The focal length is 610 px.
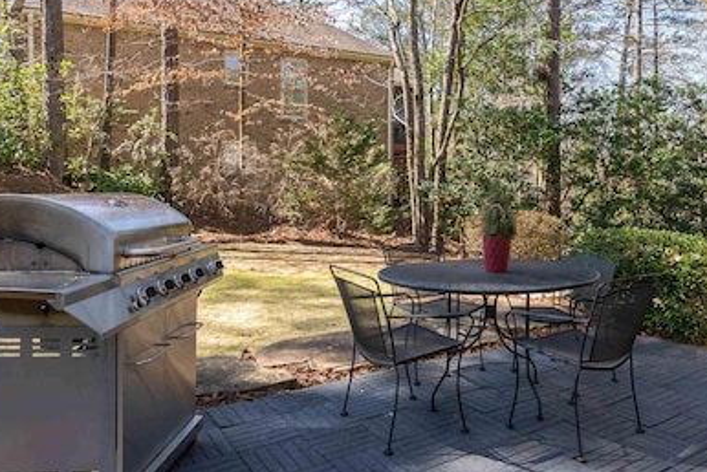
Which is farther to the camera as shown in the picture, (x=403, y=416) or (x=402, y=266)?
(x=402, y=266)

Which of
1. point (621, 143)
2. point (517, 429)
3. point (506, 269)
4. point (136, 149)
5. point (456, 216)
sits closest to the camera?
point (517, 429)

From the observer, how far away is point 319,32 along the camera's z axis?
49.7 ft

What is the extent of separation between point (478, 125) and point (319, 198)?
13.2 feet

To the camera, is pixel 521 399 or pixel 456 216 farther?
pixel 456 216

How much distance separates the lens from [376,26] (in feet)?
54.5

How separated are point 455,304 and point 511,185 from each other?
14.1 ft

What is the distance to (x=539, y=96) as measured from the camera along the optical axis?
31.1ft

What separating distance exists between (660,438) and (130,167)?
11.2 m

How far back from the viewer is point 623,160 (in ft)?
26.0

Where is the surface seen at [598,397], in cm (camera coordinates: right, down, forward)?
(158, 104, 380)

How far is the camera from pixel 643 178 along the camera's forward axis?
306 inches

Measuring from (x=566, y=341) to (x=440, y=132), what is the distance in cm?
643

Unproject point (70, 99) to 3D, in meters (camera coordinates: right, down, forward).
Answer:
(-5.13, -2.56, 11.89)

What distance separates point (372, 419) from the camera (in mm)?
3619

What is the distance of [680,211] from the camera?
300 inches

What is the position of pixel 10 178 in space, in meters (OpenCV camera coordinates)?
(-5.09, -0.91, 9.94)

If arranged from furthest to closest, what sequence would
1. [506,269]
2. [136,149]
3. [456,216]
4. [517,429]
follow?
[136,149] → [456,216] → [506,269] → [517,429]

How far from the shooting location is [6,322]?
2572mm

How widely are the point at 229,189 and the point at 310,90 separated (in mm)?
4747

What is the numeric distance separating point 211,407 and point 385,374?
3.95 ft

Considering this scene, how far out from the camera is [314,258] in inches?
392
